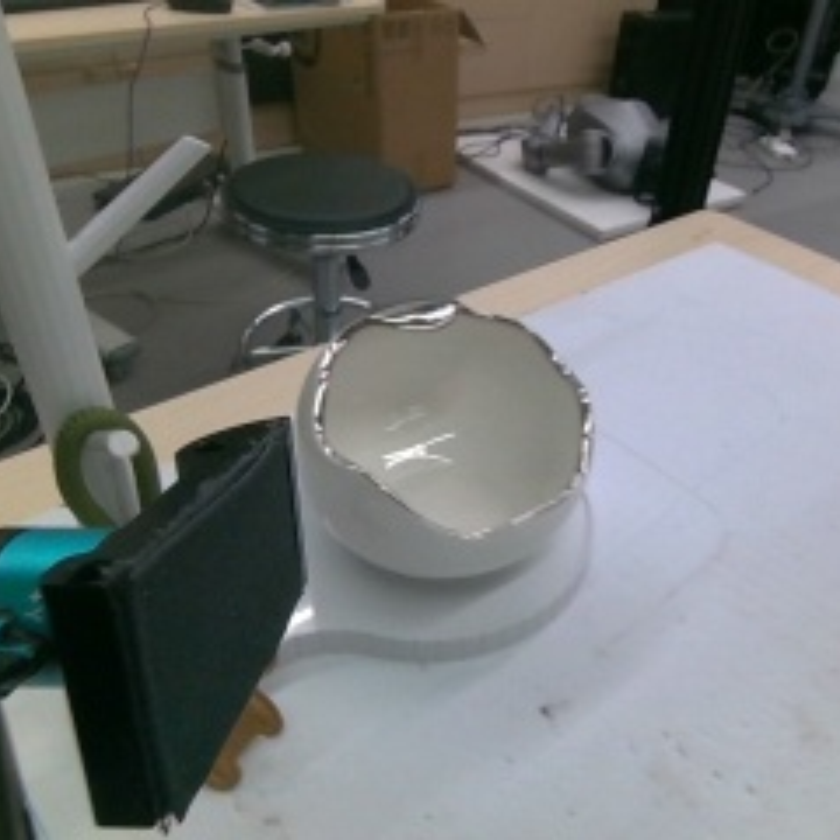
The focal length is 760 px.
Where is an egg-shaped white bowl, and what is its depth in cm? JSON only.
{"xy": [446, 411], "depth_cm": 39.3}
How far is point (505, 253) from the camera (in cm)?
220.2
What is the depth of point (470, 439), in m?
0.391
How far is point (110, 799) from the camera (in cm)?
6.4
